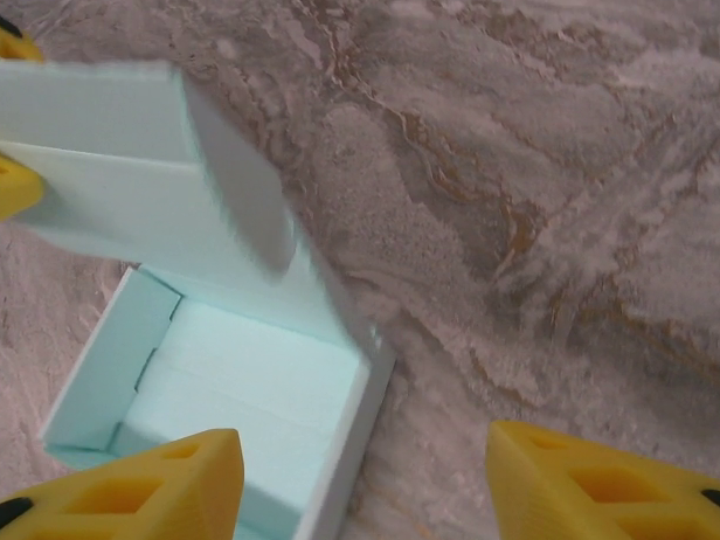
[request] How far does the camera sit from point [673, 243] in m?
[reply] 0.214
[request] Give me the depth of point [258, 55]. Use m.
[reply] 0.364
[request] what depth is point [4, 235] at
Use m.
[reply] 0.372
